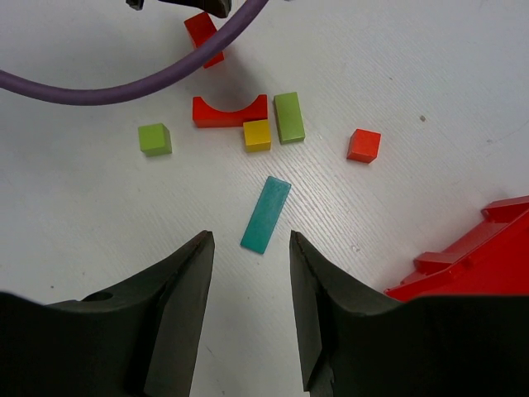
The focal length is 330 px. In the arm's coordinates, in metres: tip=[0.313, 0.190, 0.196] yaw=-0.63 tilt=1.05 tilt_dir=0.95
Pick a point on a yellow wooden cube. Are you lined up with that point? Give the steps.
Yellow wooden cube: pixel (258, 136)
Going straight down, the gripper lands at: (260, 248)
Error right in the image ≈ -0.002 m
Error up in the image ≈ 0.108 m
Image right, in the arm's axes = (cos(yaw), sin(yaw)) = (cos(-0.63), sin(-0.63)) = (0.808, -0.589)
Image up, in the arm's axes = (-sin(yaw), cos(yaw)) = (0.589, 0.808)
Move = error right × image right + error up × image up = -0.002 × (0.808, -0.589) + 0.108 × (0.589, 0.808) = (0.062, 0.088) m
Goal = tip + move = (0.313, 0.190) + (0.062, 0.088) = (0.375, 0.278) m
Length of the move = √(0.062² + 0.088²) = 0.108 m
Lined up (within 0.02 m)? 0.108 ≥ 0.02, so no
